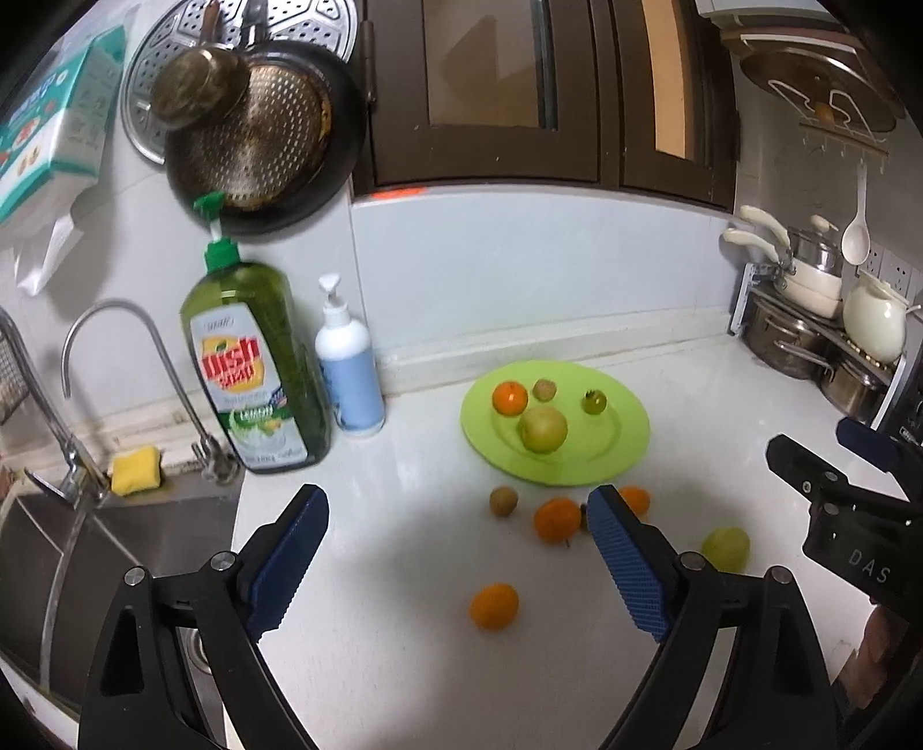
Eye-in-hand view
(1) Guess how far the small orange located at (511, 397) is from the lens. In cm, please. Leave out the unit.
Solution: 40.8
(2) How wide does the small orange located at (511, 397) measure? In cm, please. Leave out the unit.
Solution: 4.2
